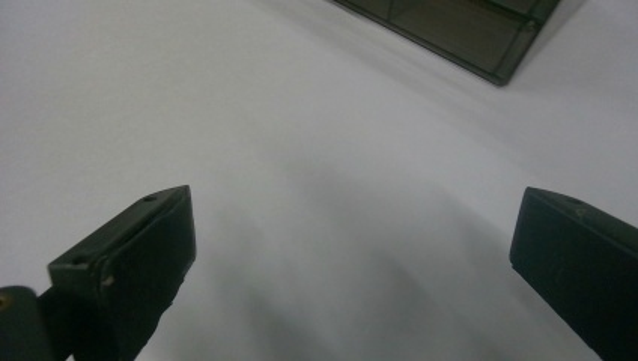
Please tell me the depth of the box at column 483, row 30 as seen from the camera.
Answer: 6.6 inches
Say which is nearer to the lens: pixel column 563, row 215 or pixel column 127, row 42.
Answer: pixel column 563, row 215
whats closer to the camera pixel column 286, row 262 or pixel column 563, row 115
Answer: pixel column 286, row 262
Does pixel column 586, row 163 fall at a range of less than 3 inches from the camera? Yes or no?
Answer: no
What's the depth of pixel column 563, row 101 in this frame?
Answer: 6.9 inches
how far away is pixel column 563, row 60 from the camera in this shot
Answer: 7.6 inches
